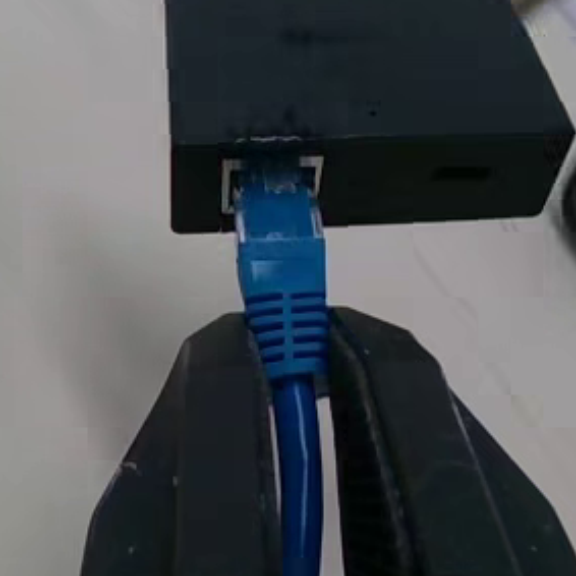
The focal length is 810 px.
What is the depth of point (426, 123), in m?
0.108
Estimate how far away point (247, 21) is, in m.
0.120
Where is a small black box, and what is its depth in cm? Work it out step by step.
Location: (387, 70)
Edge pixels: (169, 97), (549, 83)
Span in pixels = sqrt((549 - 169)^2 + (97 - 83)^2) = 380 px
Physical span ≈ 5.5 cm
Distance from the camera = focal length * physical span / span in pixels = 810 * 5.5 / 380 = 11.7 cm
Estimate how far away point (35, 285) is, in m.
0.179
